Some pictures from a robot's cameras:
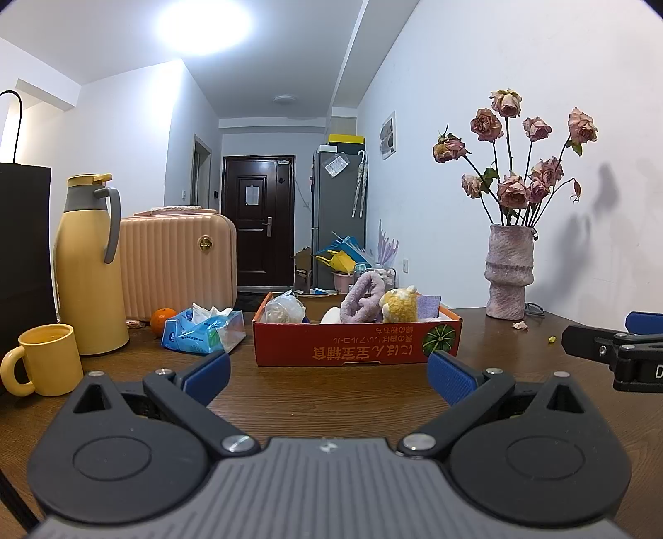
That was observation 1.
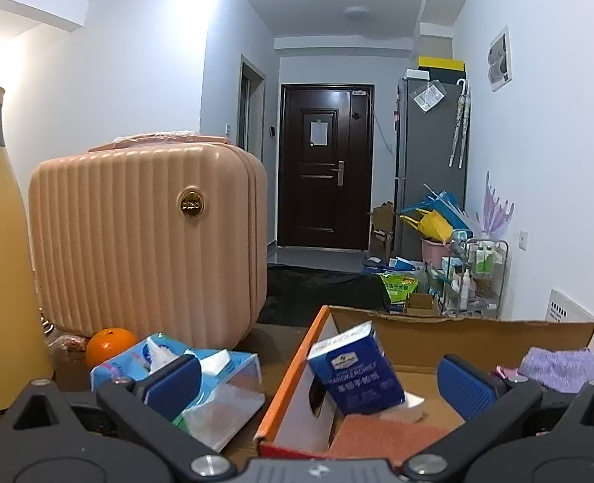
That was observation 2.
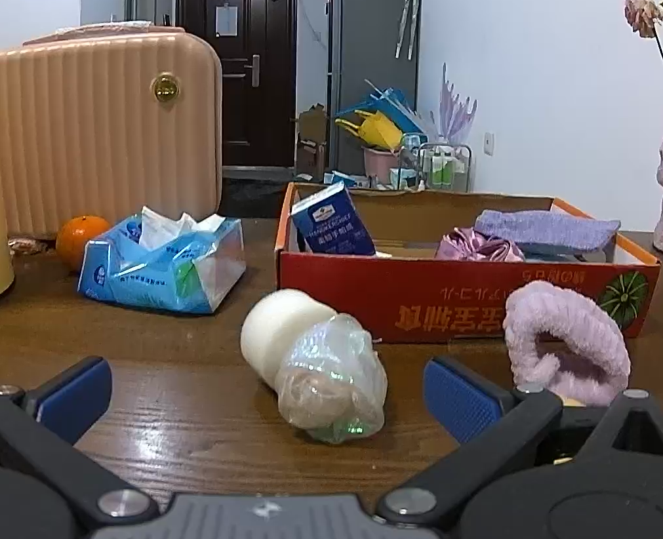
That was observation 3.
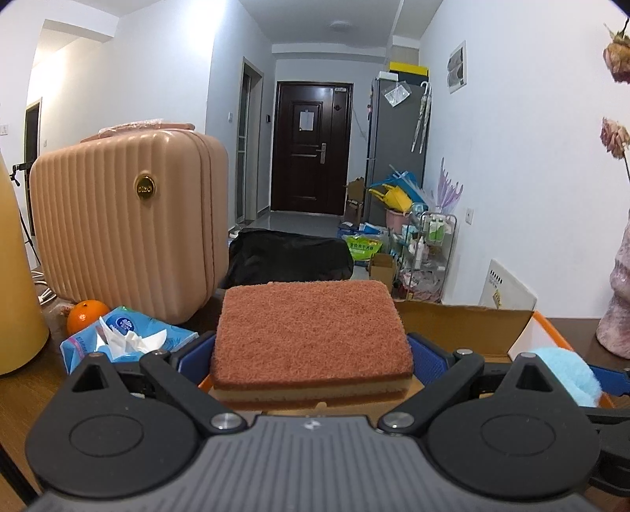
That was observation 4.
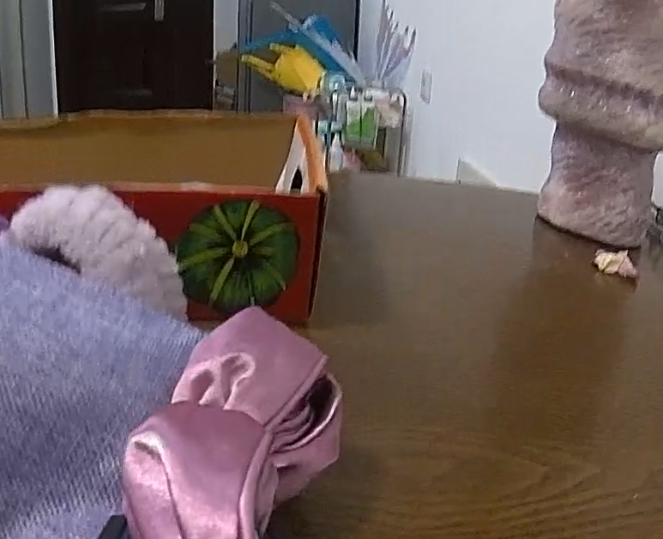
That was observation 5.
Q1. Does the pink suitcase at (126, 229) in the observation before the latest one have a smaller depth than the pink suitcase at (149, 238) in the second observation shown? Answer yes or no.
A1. Yes

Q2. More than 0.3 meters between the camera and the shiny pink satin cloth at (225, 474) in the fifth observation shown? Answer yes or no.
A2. No

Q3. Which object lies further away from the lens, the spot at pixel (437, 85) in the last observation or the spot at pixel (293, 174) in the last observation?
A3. The spot at pixel (437, 85) in the last observation

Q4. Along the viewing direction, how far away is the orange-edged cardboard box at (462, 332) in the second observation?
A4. About 0.356 meters

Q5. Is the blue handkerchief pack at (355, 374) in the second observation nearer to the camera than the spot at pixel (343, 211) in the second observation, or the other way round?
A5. The blue handkerchief pack at (355, 374) in the second observation

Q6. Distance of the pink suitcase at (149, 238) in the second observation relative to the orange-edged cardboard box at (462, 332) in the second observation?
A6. About 0.343 meters

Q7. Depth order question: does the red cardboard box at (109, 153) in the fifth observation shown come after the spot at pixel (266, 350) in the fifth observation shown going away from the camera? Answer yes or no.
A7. Yes

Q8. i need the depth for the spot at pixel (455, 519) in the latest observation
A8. About 0.208 meters

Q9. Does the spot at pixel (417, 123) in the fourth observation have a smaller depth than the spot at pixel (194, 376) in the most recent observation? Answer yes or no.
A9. No

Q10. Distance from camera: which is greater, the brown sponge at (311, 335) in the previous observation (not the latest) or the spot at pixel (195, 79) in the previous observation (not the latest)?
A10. The spot at pixel (195, 79) in the previous observation (not the latest)

